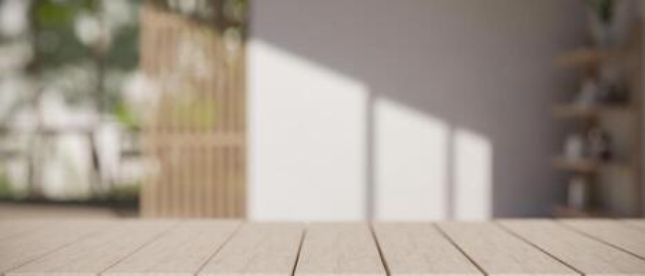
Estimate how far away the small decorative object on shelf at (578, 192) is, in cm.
461.3
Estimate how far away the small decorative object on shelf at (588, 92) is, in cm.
440.2
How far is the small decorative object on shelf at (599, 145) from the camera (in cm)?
432.0
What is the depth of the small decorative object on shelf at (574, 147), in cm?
452.7
